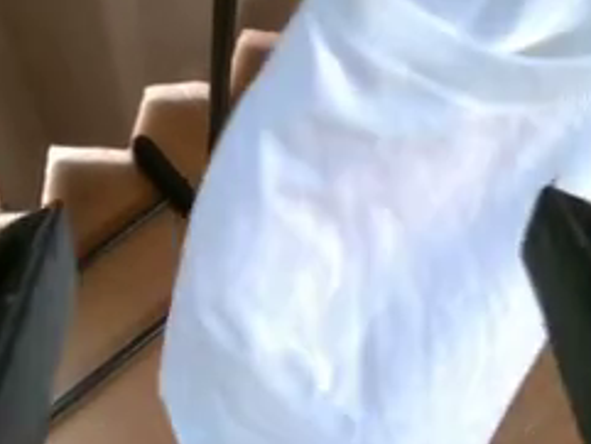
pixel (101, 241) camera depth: 134 cm
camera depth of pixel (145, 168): 138 cm
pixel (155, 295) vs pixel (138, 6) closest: pixel (138, 6)
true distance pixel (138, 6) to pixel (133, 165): 37 cm
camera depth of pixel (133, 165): 140 cm
